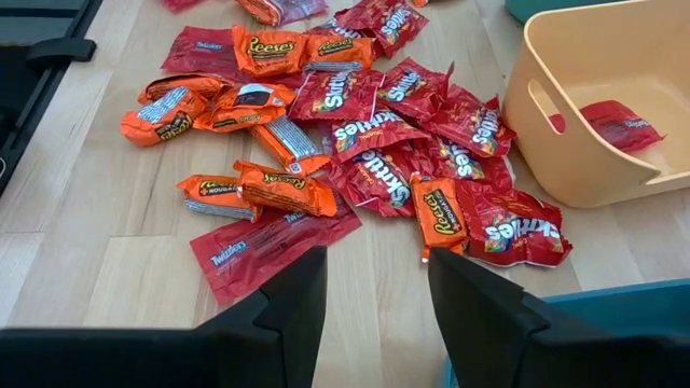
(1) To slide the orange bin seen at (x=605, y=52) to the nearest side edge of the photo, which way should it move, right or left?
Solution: right
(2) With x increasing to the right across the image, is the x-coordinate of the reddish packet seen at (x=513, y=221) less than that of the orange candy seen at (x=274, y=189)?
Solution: no
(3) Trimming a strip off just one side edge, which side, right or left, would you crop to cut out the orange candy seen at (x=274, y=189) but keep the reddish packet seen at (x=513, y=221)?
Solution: left
